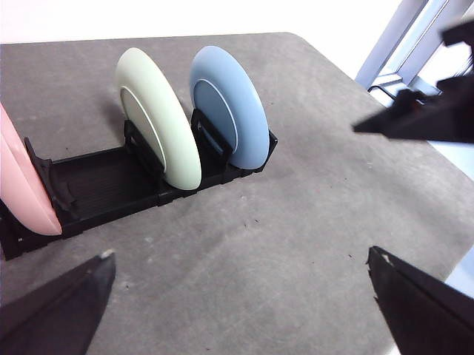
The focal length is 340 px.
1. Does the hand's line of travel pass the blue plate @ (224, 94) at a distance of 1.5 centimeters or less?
nope
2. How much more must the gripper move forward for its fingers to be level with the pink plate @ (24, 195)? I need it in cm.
roughly 17 centimeters
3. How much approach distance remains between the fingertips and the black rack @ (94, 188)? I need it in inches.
roughly 13 inches
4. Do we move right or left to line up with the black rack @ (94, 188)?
left
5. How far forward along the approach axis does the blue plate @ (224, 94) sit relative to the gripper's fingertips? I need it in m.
roughly 0.35 meters
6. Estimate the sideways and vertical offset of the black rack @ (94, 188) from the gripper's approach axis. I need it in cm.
21 centimeters left / 11 centimeters down
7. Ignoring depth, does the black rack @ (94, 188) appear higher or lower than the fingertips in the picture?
higher
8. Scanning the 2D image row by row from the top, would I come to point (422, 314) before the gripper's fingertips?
nope
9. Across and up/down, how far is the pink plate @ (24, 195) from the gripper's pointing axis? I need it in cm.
19 centimeters left / 5 centimeters down
